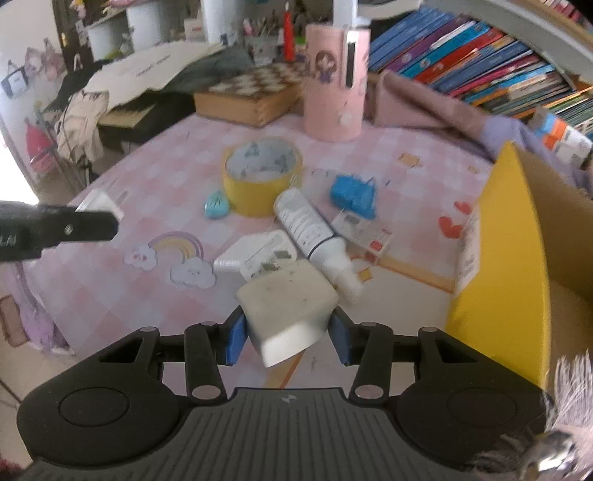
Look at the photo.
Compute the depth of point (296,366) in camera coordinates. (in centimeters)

17.9cm

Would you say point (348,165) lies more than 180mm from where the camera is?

Yes

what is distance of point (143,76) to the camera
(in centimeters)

47.7cm

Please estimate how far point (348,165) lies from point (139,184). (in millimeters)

270mm

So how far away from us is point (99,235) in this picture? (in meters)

0.139m

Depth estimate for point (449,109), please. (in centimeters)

34.8cm

